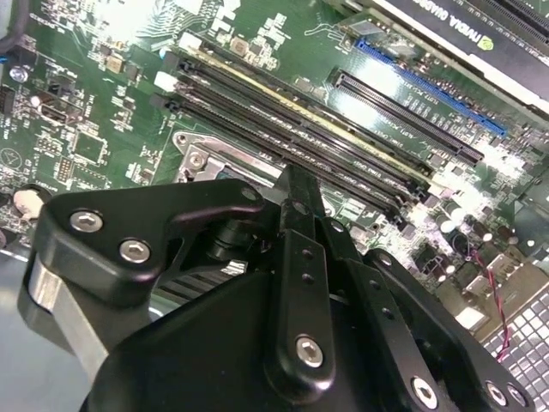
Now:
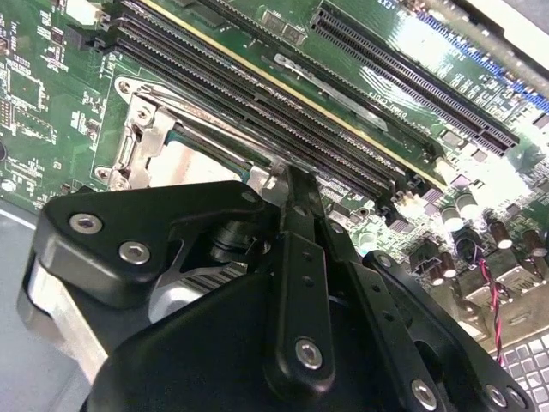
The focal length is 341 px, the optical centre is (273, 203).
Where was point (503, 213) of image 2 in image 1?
[481, 214]
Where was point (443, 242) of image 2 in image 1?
[440, 245]
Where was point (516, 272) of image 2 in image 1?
[500, 259]
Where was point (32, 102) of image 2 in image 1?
[93, 158]
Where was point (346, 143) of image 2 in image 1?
[360, 170]
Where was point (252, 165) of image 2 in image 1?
hidden
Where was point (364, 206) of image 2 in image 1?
[376, 221]
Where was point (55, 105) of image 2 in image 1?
[114, 159]
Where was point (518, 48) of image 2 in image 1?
[492, 82]
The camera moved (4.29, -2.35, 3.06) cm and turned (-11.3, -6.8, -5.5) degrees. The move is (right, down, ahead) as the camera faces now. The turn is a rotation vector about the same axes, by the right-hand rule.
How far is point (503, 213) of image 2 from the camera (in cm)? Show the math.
In image 1: (481, 214)
Lens distortion: small
Corrected for the turn = (481, 214) rotated by (11.3, 6.8, 5.5) degrees = (544, 168)
Disparity in y = 168 - 213 = -45 px
Pixels from centre = 168 - 203 = -35 px
Depth = (focal length * move down - pixels from centre * move ahead) / disparity = (341 * (-2.35) - (-35) * 3.06) / (-45) = (-801.35 - (-107.1)) / (-45) = -694.25 / (-45) = 15.4 cm
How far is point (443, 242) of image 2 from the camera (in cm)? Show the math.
In image 1: (440, 245)
Lens distortion: small
Corrected for the turn = (440, 245) rotated by (11.3, 6.8, 5.5) degrees = (490, 197)
Disparity in x = 490 - 443 = 47 px
Pixels from centre = 490 - 273 = 217 px
Depth = (focal length * move right - pixels from centre * move ahead) / disparity = (341 * 4.29 - 217 * 3.06) / 47 = (1462.89 - 664.02) / 47 = 798.87 / 47 = 17.0 cm
